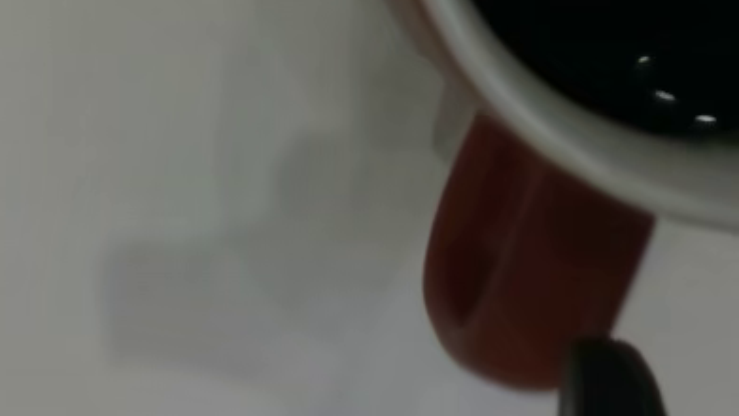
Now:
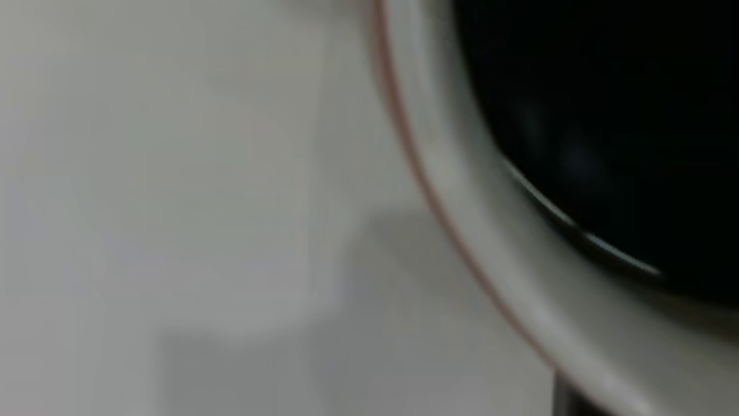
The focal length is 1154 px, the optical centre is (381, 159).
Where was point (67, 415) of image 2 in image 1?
[56, 5]
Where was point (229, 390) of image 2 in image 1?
[213, 7]
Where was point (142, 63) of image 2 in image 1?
out of view
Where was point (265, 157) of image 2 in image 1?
out of view
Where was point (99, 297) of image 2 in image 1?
out of view
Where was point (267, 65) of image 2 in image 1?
out of view
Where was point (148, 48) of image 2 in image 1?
out of view
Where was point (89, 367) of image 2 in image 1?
out of view
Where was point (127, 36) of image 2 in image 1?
out of view
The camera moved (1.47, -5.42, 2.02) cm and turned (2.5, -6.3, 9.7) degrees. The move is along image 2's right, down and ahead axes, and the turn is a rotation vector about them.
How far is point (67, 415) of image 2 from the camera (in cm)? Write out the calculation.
Same point in image 1: (56, 5)
Lens distortion: small
Corrected for the turn = (56, 5) rotated by (-2.5, 6.3, -9.7) degrees = (173, 104)
Shift in y = 104 − 415 = -311 px
Pixels from centre = 104 − 159 = -55 px
Depth = (focal length × move down − pixels from centre × move ahead) / shift = (1154 × (-5.42) − (-55) × 2.02) / (-311) = (-6254.68 − (-111.1)) / (-311) = -6143.58 / (-311) = 19.8 cm
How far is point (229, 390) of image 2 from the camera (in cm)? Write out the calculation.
Same point in image 1: (213, 7)
Lens distortion: small
Corrected for the turn = (213, 7) rotated by (-2.5, 6.3, -9.7) degrees = (322, 78)
Shift in y = 78 − 390 = -312 px
Pixels from centre = 78 − 159 = -81 px
Depth = (focal length × move down − pixels from centre × move ahead) / shift = (1154 × (-5.42) − (-81) × 2.02) / (-312) = (-6254.68 − (-163.62)) / (-312) = -6091.06 / (-312) = 19.5 cm
